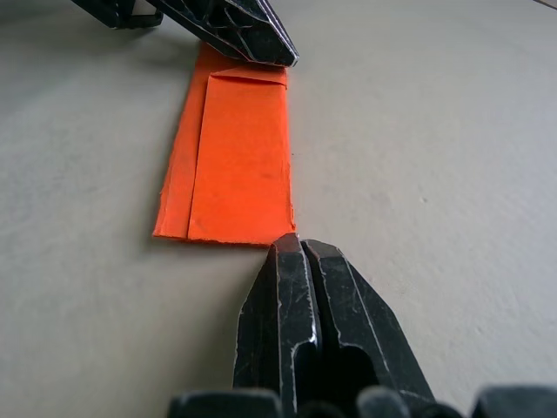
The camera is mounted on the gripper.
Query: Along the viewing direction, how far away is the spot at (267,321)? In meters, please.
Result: 0.063m
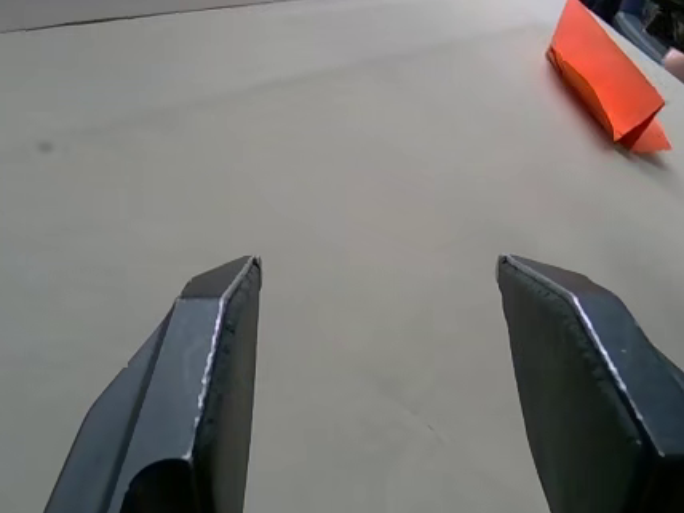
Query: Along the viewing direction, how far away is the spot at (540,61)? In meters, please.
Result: 0.493m
